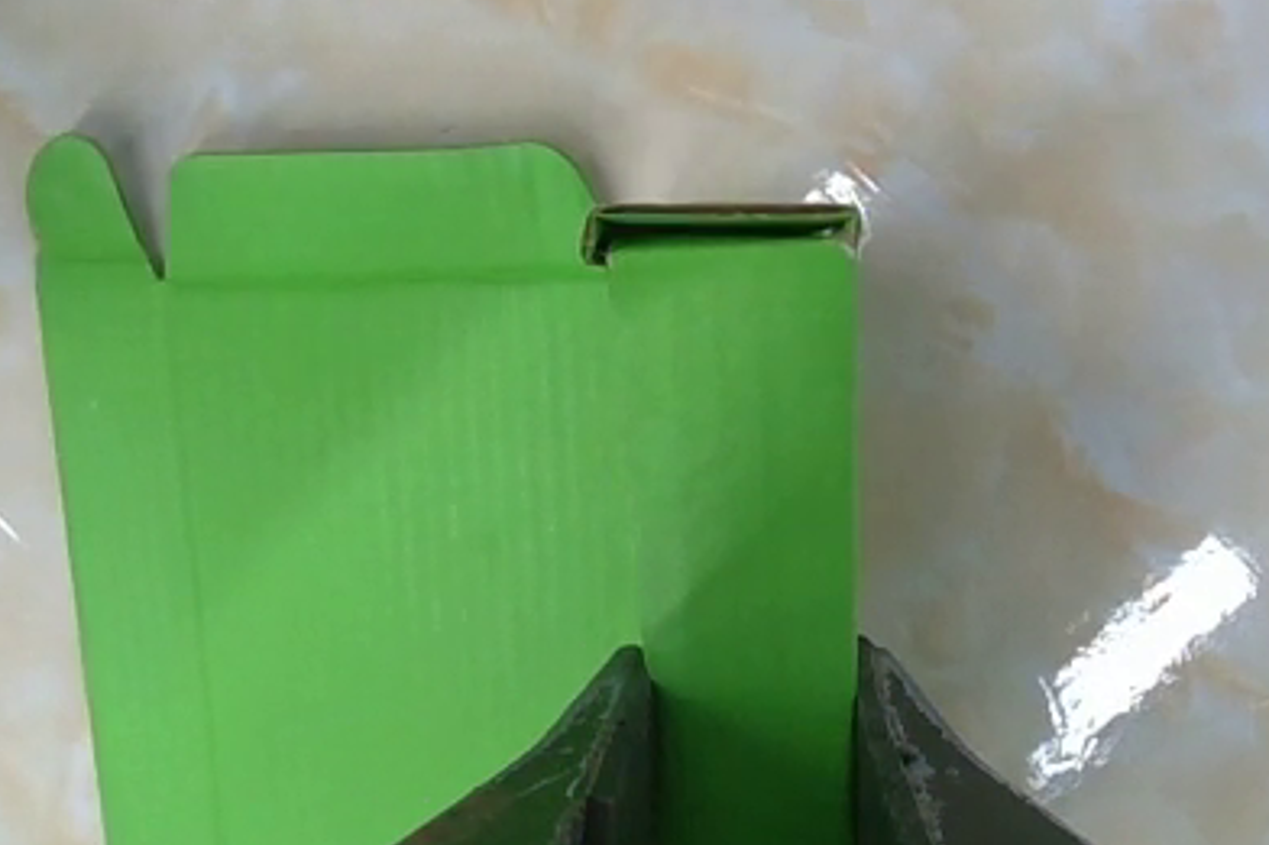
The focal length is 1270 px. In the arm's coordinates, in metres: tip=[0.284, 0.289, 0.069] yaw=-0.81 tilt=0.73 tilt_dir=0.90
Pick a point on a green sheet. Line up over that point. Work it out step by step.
Green sheet: pixel (399, 461)
Where the gripper would land: (761, 674)
Error right in the image ≈ -0.068 m
Error up in the image ≈ 0.017 m
Image right, in the arm's axes = (cos(yaw), sin(yaw)) = (cos(-0.81), sin(-0.81)) = (0.689, -0.724)
Image up, in the arm's axes = (-sin(yaw), cos(yaw)) = (0.724, 0.689)
Move = error right × image right + error up × image up = -0.068 × (0.689, -0.724) + 0.017 × (0.724, 0.689) = (-0.035, 0.061) m
New position = tip + move = (0.284, 0.289) + (-0.035, 0.061) = (0.249, 0.350) m
Distance to move = √((-0.035)² + 0.061²) = 0.070 m
Lined up before the move (within 0.02 m)? 0.070 ≥ 0.02, so no
